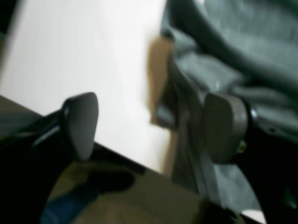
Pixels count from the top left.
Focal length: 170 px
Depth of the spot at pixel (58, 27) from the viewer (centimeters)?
about 18.1 centimeters
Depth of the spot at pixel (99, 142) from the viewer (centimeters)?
about 17.0 centimeters
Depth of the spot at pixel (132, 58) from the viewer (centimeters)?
about 16.7 centimeters
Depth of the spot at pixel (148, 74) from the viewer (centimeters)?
about 16.4 centimeters
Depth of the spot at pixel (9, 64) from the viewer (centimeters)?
about 18.9 centimeters
